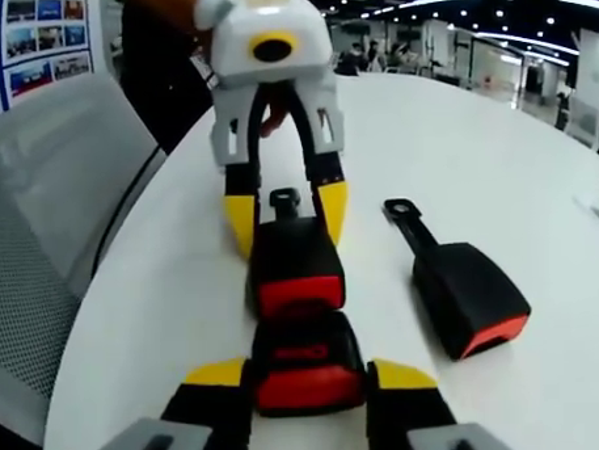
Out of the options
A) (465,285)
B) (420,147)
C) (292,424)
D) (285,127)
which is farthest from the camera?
(285,127)

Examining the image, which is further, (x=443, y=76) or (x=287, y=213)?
(x=443, y=76)

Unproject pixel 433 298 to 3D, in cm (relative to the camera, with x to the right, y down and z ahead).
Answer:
(7.5, 4.0, 13.9)

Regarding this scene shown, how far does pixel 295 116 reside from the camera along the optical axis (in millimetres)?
195

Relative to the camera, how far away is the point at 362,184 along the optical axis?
10.98 inches

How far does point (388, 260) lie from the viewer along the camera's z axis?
0.616ft

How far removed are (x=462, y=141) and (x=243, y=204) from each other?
0.409 m

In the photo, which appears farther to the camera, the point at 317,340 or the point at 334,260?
the point at 334,260

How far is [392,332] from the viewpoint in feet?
0.461

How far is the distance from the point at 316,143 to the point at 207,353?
15.1 centimetres

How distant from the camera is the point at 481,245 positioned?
0.191 meters

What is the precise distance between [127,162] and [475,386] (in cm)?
45.0

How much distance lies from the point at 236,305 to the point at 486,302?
145 mm

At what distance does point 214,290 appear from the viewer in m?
0.175

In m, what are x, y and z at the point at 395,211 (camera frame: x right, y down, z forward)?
(0.082, -0.012, 0.227)

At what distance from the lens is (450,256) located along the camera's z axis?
15.0 cm

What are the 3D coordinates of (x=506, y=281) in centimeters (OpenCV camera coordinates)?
(11.8, 3.0, 12.3)

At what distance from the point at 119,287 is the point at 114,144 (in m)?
0.249

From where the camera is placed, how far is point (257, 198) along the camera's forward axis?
19.2 cm

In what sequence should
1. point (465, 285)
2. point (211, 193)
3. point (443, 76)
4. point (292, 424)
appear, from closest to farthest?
point (292, 424) → point (465, 285) → point (211, 193) → point (443, 76)

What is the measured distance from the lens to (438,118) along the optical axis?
1.716ft

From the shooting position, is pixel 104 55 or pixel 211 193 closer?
pixel 211 193

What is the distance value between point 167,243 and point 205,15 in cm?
18.2
